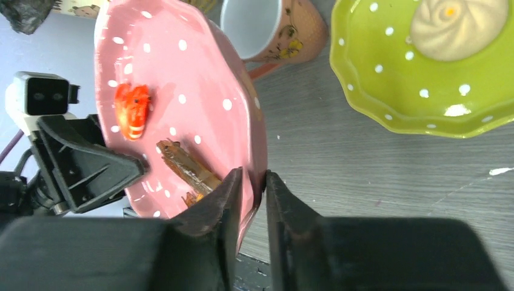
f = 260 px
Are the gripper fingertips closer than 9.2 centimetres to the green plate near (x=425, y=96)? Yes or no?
no
